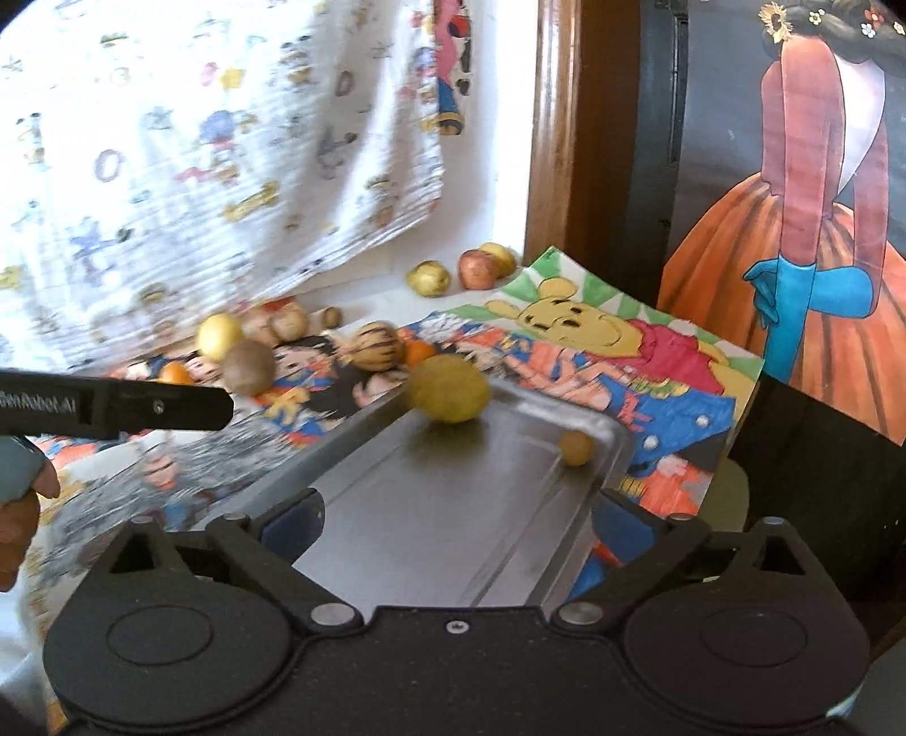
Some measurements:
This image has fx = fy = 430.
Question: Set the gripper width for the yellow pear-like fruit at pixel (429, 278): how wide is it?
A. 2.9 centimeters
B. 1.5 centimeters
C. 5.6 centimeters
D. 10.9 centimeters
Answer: C

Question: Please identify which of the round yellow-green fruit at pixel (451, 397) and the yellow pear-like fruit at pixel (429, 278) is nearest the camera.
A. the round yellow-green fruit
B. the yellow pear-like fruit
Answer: A

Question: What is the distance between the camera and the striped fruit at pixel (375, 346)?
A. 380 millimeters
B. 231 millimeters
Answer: A

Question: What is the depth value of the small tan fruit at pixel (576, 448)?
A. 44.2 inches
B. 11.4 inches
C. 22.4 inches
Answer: B

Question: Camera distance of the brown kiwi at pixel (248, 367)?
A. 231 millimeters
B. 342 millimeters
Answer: B

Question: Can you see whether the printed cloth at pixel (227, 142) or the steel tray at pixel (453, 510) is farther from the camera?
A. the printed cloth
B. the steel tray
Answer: A

